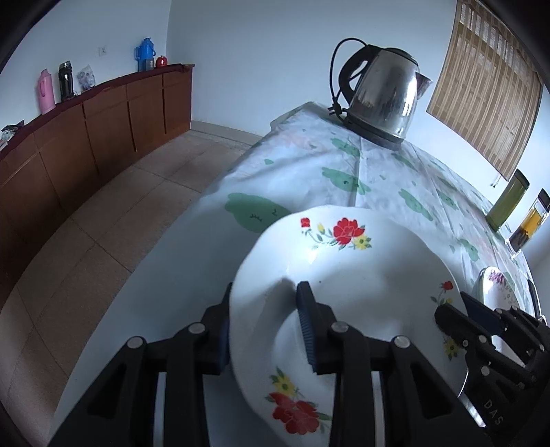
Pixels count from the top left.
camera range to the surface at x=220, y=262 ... 14.0 cm
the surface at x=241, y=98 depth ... 161.5 cm
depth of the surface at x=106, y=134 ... 107.1 cm
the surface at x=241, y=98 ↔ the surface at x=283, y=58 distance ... 55.0 cm
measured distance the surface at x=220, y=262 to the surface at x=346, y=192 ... 16.2 cm
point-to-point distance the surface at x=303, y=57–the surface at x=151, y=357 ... 183.7 cm
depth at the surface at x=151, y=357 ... 6.1 cm
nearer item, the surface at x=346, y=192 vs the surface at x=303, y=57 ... the surface at x=346, y=192
